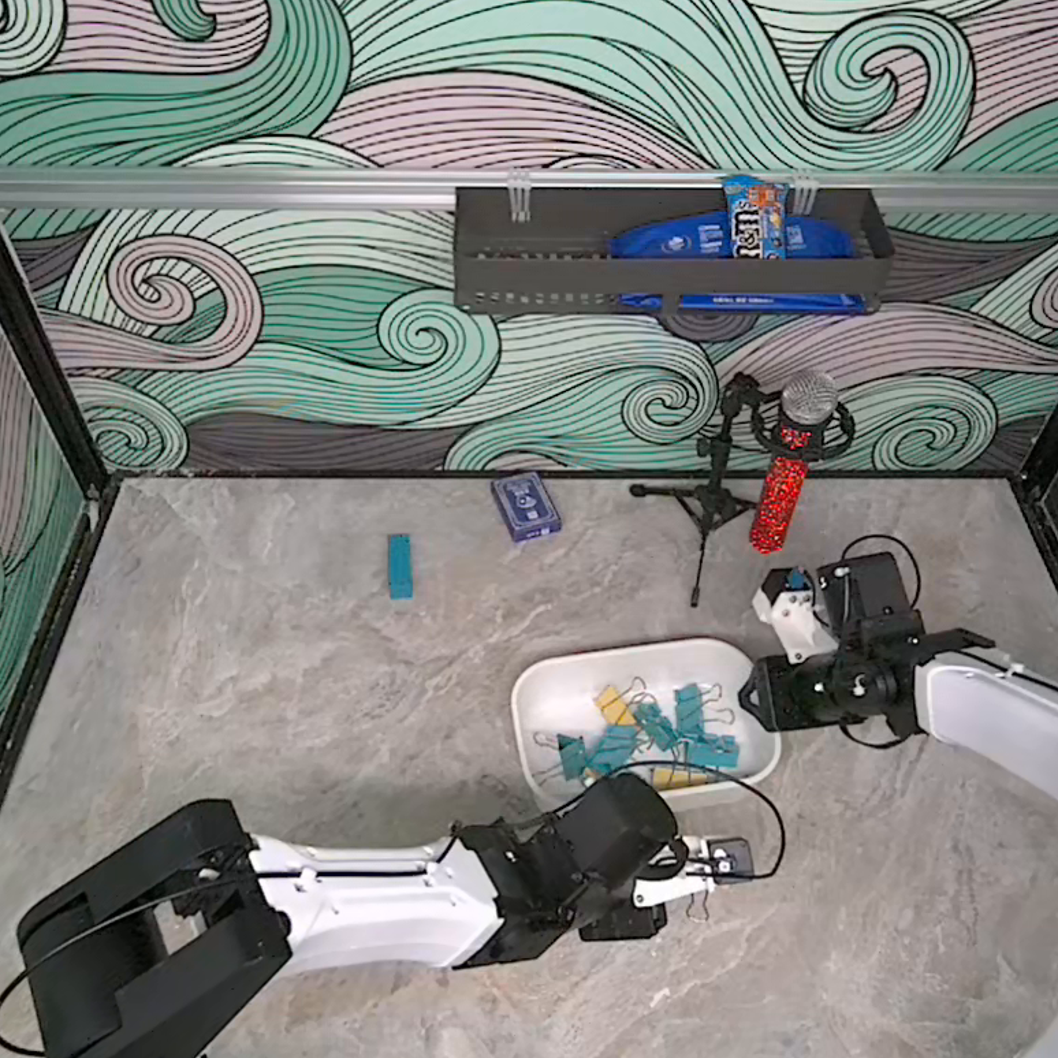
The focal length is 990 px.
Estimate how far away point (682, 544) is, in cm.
116.7
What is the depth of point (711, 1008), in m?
0.838
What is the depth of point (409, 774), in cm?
97.6
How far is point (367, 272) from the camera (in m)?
1.069
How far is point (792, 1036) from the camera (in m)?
0.820
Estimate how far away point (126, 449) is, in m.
1.257
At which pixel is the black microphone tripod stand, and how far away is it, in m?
(748, 416), 0.980 m
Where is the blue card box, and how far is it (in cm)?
(528, 510), 118.3 cm
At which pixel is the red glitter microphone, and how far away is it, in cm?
(808, 405), 92.2 cm
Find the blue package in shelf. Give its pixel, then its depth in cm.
(686, 235), 94.7 cm
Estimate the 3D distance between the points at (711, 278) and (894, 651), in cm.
38.8
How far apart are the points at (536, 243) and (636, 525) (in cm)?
37.4
